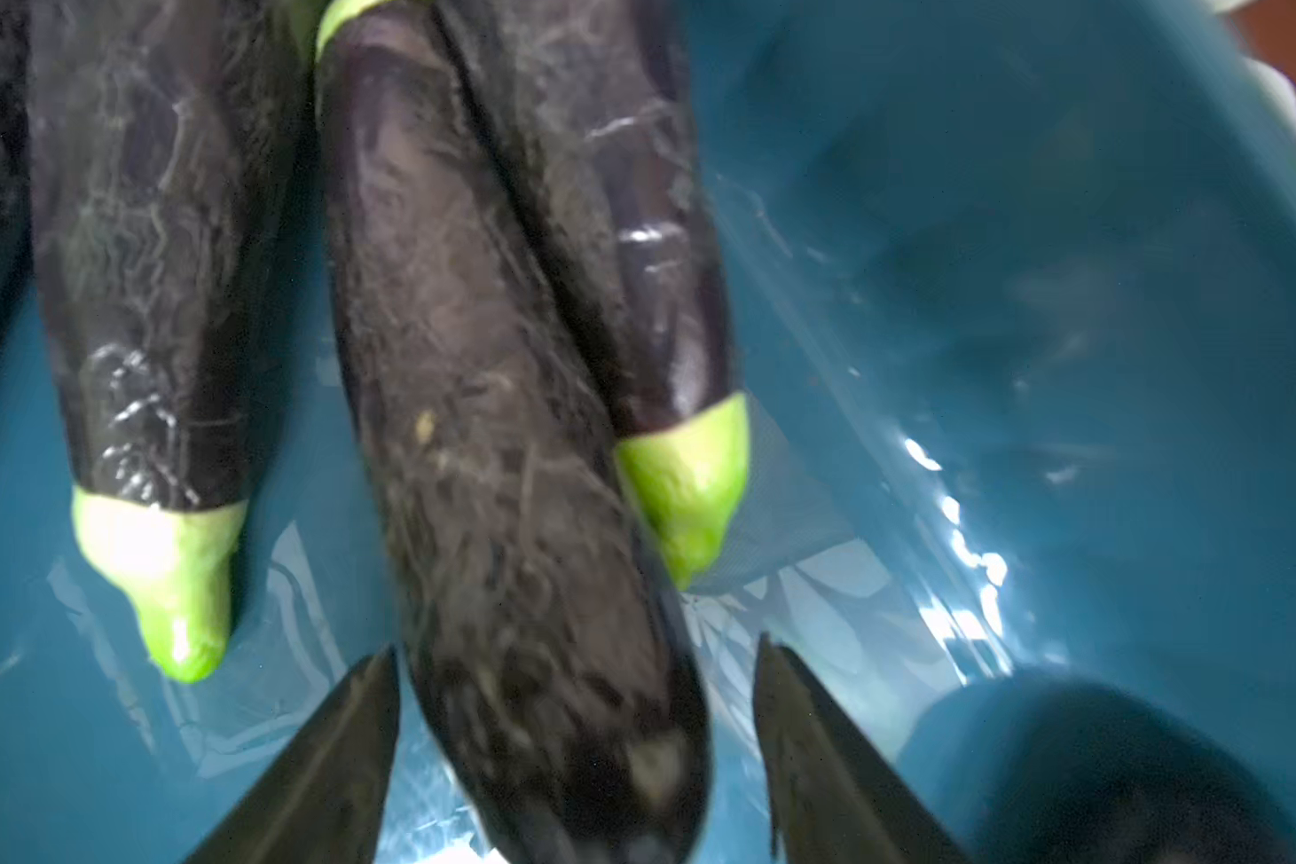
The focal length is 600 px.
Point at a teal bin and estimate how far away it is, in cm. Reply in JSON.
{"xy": [1082, 540], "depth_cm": 11.3}
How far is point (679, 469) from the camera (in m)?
0.089
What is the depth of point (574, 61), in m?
0.092
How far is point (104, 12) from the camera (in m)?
0.085
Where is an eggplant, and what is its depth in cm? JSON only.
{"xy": [550, 655], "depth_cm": 7.5}
